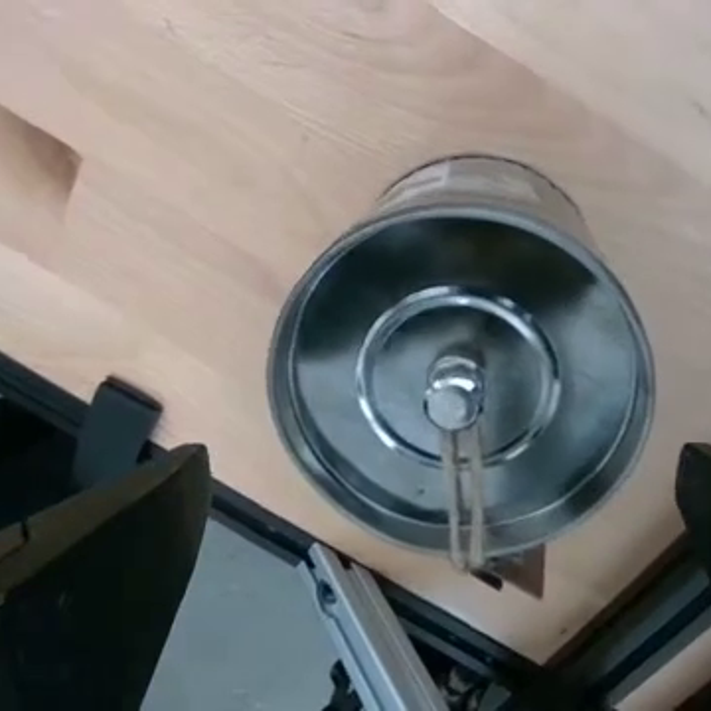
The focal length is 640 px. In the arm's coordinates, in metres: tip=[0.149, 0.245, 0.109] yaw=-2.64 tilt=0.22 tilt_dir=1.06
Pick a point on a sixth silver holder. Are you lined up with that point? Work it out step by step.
Sixth silver holder: pixel (463, 354)
Going straight down, the gripper lands at: (448, 429)
Gap right in the image ≈ 0.001 m
Gap up in the image ≈ 0.013 m
Image right, in the arm's axes = (cos(yaw), sin(yaw)) = (cos(-2.64), sin(-2.64)) = (-0.877, -0.481)
Image up, in the arm's axes = (-sin(yaw), cos(yaw)) = (0.481, -0.877)
Move = gap right × image right + gap up × image up = 0.001 × (-0.877, -0.481) + 0.013 × (0.481, -0.877) = (0.005, -0.012) m
New position = tip + move = (0.149, 0.245) + (0.005, -0.012) = (0.154, 0.233) m
Length of the move = √(0.005² + (-0.012)²) = 0.013 m
Lined up (within 0.02 m)? 0.013 < 0.02, so yes
